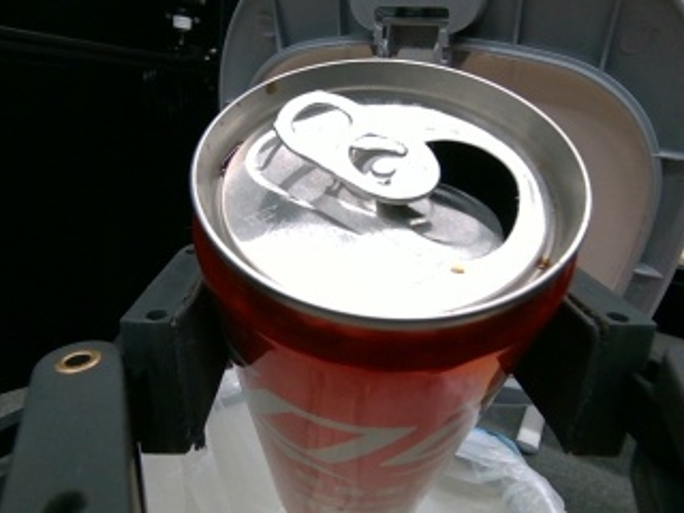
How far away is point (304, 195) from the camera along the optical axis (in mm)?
82

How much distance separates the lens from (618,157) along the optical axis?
15.4 centimetres

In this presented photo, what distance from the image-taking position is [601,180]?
0.161 metres

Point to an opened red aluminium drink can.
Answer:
[387,321]

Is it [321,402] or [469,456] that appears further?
[469,456]

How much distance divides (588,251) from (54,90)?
1.226 metres

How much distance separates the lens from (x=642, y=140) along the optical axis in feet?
0.477

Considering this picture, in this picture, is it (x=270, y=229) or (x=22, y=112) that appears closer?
(x=270, y=229)

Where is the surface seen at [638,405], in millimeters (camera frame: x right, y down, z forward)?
(46, 23, 73)

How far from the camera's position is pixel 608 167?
6.22 inches

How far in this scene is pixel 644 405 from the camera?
0.235ft

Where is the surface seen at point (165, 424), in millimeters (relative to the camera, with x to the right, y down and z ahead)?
(-29, 27, 74)

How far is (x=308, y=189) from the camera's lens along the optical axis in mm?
83

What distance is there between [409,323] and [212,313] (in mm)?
41

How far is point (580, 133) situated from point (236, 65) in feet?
0.463

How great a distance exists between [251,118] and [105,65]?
1.156m

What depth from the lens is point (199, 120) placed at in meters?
1.358

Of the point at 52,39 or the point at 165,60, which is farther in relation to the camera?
the point at 165,60
